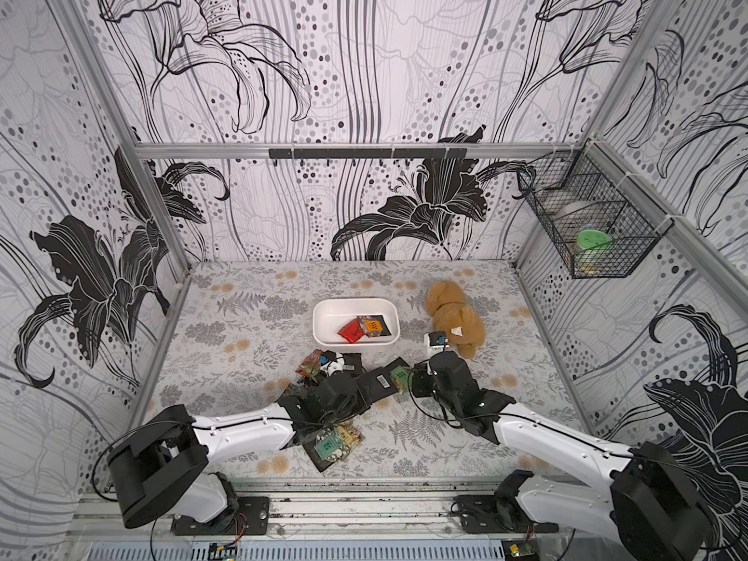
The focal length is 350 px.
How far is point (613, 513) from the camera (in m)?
0.476
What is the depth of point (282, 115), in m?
0.886
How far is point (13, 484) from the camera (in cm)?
62.5
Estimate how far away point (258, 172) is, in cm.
100.9
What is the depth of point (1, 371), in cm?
59.2
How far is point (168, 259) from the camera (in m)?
1.177
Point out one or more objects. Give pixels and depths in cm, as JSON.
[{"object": "black bar on rail", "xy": [436, 154], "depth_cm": 92.5}, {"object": "green lid cup", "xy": [591, 249], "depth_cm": 72.9}, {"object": "white cable duct", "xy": [104, 554], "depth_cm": 71.9}, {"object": "black wire basket", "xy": [597, 219], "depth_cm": 81.1}]
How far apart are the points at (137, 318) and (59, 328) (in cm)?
27.8
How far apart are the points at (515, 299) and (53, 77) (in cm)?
129.6
